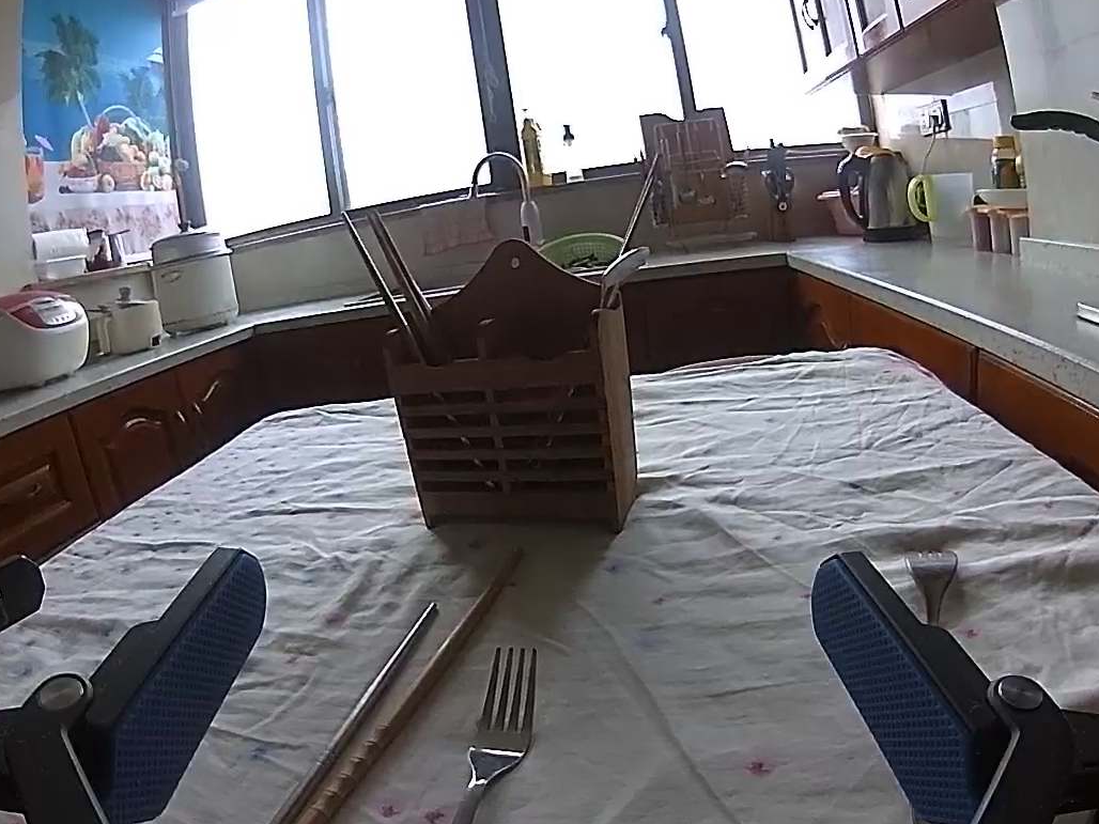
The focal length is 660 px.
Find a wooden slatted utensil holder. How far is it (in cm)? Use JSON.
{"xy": [511, 431], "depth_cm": 41.1}
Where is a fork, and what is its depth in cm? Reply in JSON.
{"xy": [506, 720], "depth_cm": 24.3}
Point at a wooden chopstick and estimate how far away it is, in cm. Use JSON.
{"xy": [327, 803], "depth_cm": 19.6}
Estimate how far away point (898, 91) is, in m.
1.744
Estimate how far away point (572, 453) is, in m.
0.402
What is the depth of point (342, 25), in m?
2.262
